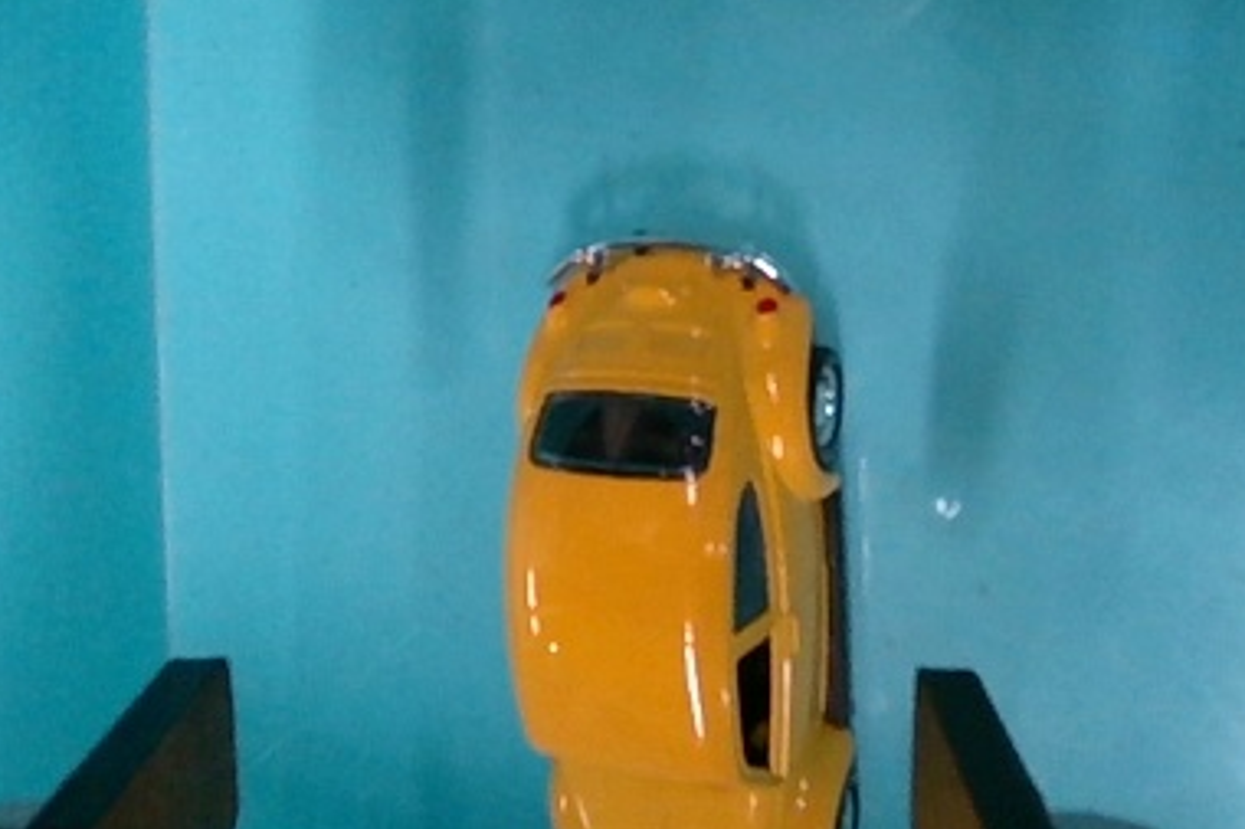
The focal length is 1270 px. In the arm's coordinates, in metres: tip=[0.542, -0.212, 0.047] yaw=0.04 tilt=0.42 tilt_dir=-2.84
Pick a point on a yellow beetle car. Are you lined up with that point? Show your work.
Yellow beetle car: at (676, 584)
Going straight down, the gripper lands at: (607, 677)
Offset right in the image ≈ 0.011 m
Offset up in the image ≈ 0.015 m
Image right, in the arm's axes = (cos(yaw), sin(yaw)) = (cos(0.04), sin(0.04)) = (0.999, 0.040)
Image up, in the arm's axes = (-sin(yaw), cos(yaw)) = (-0.040, 0.999)
Move = offset right × image right + offset up × image up = 0.011 × (0.999, 0.040) + 0.015 × (-0.040, 0.999) = (0.010, 0.015) m
New position = tip + move = (0.542, -0.212) + (0.010, 0.015) = (0.552, -0.197) m
Distance to move = √(0.010² + 0.015²) = 0.018 m
Lined up (within 0.02 m)? 0.018 < 0.02, so yes
